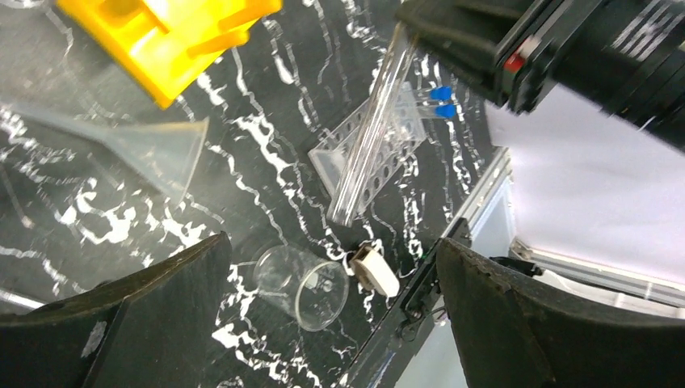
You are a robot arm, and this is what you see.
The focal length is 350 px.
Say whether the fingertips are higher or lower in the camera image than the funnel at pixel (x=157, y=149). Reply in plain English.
In the camera image, the fingertips appear lower than the funnel at pixel (x=157, y=149).

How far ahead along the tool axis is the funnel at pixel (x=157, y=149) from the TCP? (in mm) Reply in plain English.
For the fingertips to be even with the funnel at pixel (x=157, y=149), the arm must advance 101 millimetres.

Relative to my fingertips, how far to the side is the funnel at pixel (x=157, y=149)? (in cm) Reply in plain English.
The off-center distance of the funnel at pixel (x=157, y=149) from the gripper centerline is 12.3 centimetres to the left.

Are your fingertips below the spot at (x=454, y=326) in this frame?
No.

